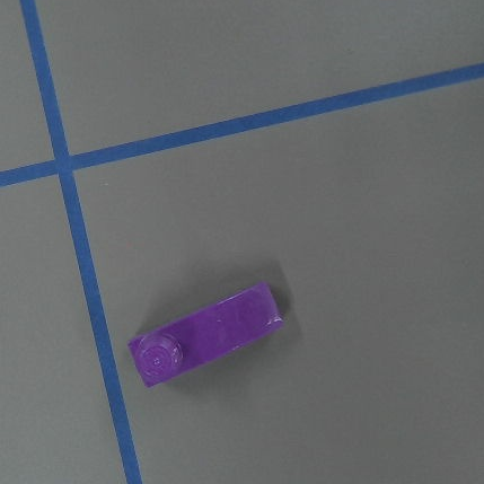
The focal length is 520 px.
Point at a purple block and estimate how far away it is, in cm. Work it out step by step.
Position in the image: (205, 332)
Opposite edges: (135, 365), (276, 304)
Size in the image = sqrt((276 - 135)^2 + (365 - 304)^2) = 154 px
Physical size ≈ 9.4 cm
Distance from the camera = focal length * physical size / size in the image = 520 * 9.4 / 154 = 31.7 cm
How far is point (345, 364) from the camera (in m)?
0.346
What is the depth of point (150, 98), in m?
0.349
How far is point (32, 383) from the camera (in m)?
0.346
